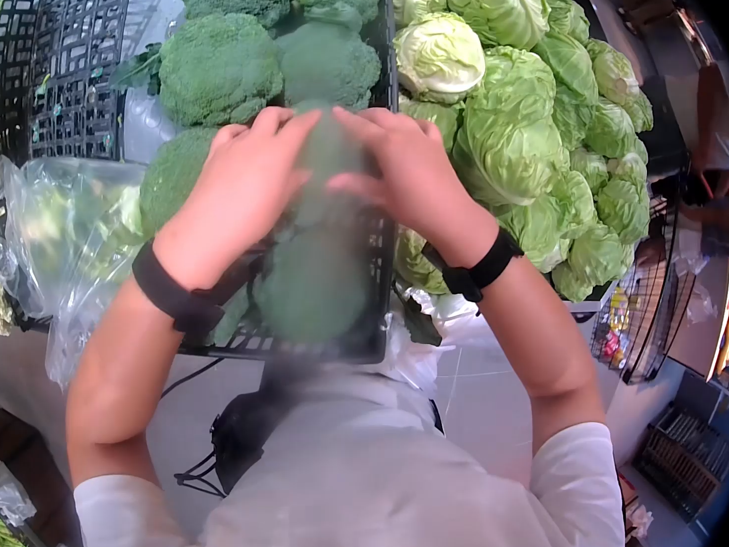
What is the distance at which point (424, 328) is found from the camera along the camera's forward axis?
0.407 m

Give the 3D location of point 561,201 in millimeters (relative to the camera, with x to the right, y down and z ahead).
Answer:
(319, -114, 406)

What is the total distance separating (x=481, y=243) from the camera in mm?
235

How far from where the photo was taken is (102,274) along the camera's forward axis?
0.242 meters

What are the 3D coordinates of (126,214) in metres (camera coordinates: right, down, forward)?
(-0.249, -0.066, 0.246)

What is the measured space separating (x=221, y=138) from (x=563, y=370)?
1.192ft

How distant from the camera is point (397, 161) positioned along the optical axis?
23.1 cm

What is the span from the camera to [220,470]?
31.7 centimetres

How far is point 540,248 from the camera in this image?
0.394 m

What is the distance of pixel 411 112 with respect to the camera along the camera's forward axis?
0.362 m

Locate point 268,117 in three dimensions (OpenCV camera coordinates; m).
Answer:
(-0.074, -0.130, 0.219)

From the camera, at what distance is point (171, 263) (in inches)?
6.45

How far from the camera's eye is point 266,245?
0.318 meters
